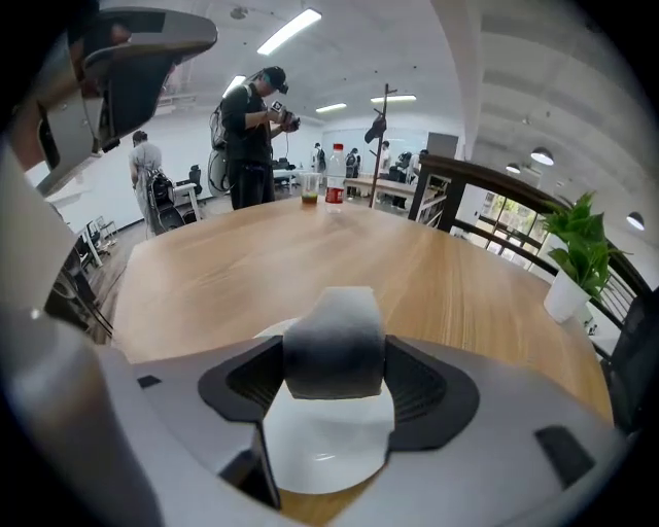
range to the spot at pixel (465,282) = 10 in.
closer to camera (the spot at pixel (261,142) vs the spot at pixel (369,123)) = The spot at pixel (261,142).
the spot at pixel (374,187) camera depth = 56 in.
